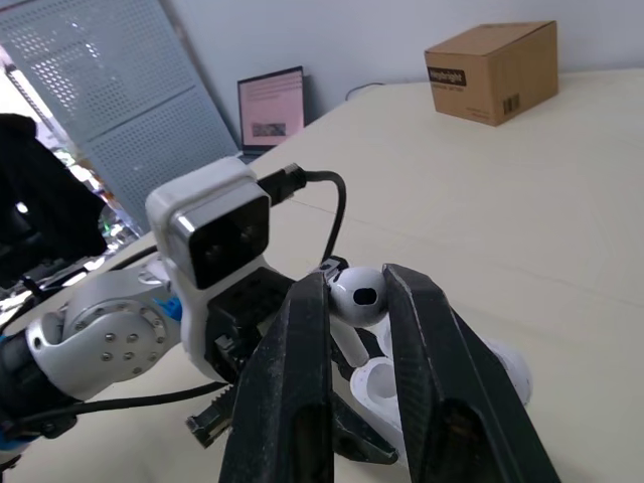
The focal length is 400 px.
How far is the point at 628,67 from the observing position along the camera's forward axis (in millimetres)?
519

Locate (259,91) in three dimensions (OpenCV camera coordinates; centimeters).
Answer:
(-18.1, -43.1, 110.8)

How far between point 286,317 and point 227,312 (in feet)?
0.38

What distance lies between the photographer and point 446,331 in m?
0.07

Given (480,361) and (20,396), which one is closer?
(480,361)

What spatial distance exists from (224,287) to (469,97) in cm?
47.7

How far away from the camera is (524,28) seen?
1.566 feet

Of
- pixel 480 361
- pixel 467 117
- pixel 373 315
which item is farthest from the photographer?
pixel 467 117

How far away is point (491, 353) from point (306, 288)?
0.123 ft

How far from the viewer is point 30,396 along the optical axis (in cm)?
21.7

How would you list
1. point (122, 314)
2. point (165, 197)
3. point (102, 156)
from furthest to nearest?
point (102, 156), point (122, 314), point (165, 197)

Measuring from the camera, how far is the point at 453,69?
53.3 centimetres

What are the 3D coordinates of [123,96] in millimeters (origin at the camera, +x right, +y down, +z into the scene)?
(-594, -438, 1157)

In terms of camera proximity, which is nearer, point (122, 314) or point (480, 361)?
point (480, 361)

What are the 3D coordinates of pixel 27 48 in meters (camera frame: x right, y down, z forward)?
(-0.795, -0.524, 1.046)

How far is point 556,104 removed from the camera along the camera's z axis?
0.53m

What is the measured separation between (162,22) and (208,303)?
1.29m

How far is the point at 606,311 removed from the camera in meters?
0.27

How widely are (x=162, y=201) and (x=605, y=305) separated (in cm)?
29.2

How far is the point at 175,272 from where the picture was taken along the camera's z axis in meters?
0.18

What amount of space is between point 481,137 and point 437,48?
0.15 m

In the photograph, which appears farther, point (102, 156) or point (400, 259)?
point (102, 156)

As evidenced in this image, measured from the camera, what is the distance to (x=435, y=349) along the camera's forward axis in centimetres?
6.6
